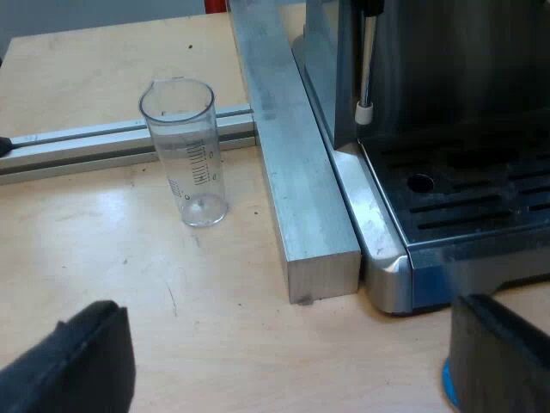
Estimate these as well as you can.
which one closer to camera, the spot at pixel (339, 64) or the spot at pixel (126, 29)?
the spot at pixel (339, 64)
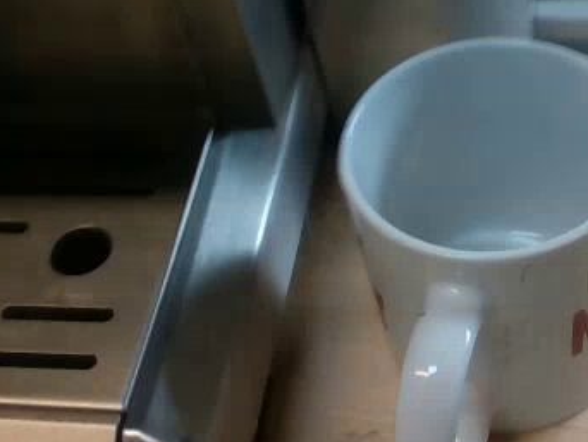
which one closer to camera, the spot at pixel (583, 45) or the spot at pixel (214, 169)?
the spot at pixel (214, 169)
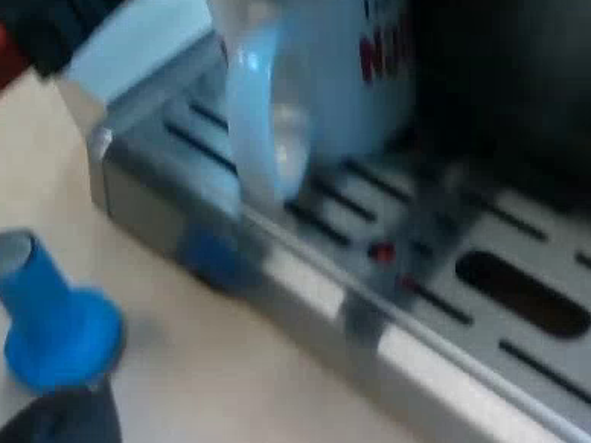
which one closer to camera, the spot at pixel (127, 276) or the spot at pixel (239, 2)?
the spot at pixel (239, 2)
